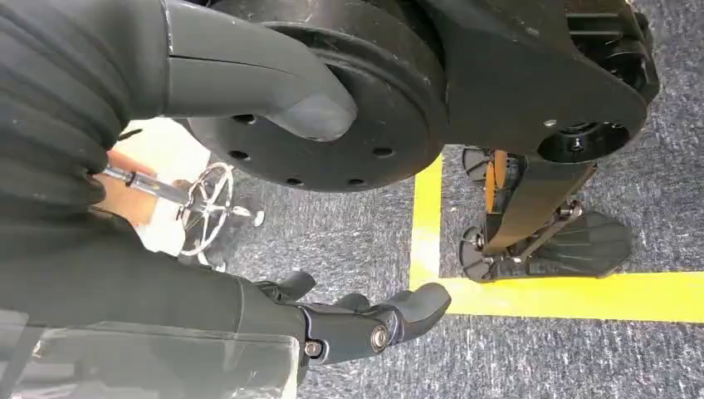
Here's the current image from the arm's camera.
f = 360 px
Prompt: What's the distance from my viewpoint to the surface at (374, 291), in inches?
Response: It's about 31.1 inches away.

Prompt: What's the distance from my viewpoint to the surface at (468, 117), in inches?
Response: It's about 7.9 inches away.

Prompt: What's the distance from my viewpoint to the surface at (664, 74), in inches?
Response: It's about 21.9 inches away.

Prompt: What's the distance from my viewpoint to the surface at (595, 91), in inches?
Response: It's about 7.2 inches away.

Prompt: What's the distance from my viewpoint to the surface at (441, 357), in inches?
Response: It's about 25.3 inches away.

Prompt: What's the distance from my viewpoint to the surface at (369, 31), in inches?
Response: It's about 4.5 inches away.

